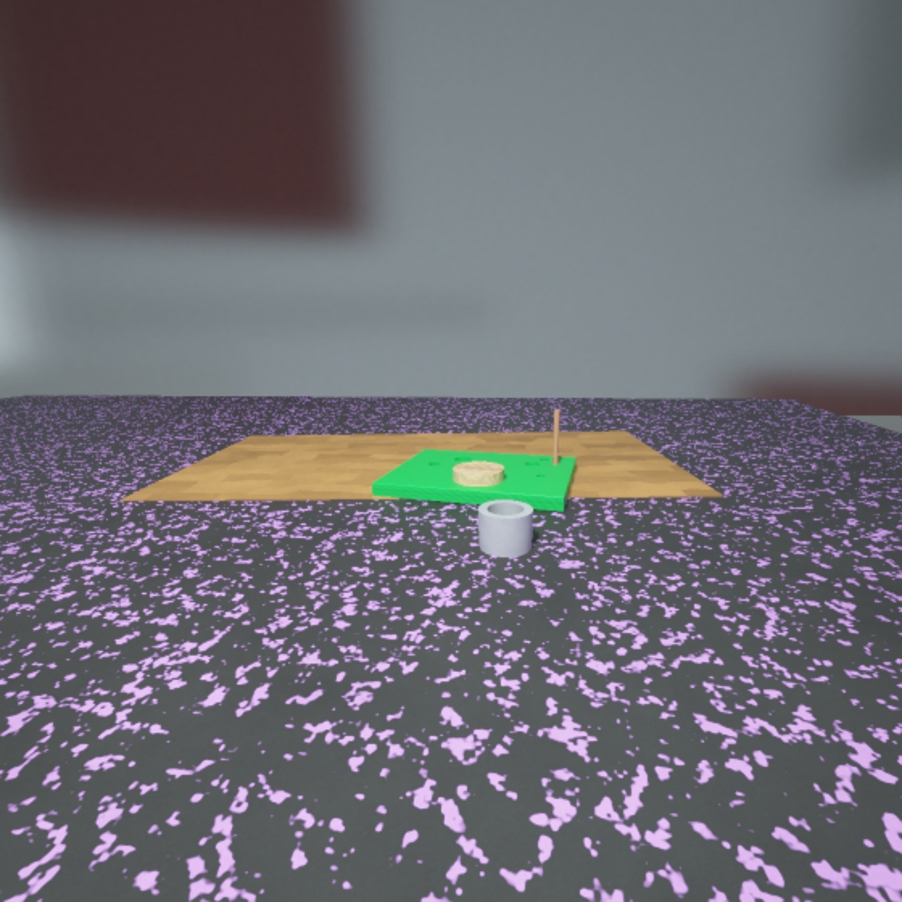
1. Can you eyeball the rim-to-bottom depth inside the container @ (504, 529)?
roughly 2.0cm
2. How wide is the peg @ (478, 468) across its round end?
roughly 3.8cm
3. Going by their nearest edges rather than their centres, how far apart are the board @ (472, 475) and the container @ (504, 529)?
roughly 4.7cm
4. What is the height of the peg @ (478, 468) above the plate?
roughly 0.8cm
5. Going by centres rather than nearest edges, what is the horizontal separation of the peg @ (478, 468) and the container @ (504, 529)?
roughly 9.8cm
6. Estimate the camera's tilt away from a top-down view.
roughly 77°
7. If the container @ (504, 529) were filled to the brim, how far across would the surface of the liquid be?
roughly 2.1cm
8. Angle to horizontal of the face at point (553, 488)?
roughly 1°
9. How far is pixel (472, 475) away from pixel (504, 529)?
roughly 9.5cm
